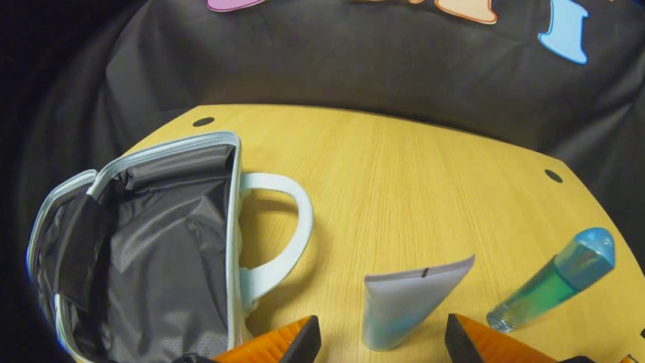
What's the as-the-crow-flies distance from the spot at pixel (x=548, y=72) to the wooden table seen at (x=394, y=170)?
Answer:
about 487 millimetres
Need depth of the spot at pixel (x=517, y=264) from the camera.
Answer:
about 205 millimetres
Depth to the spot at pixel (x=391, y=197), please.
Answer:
about 311 millimetres
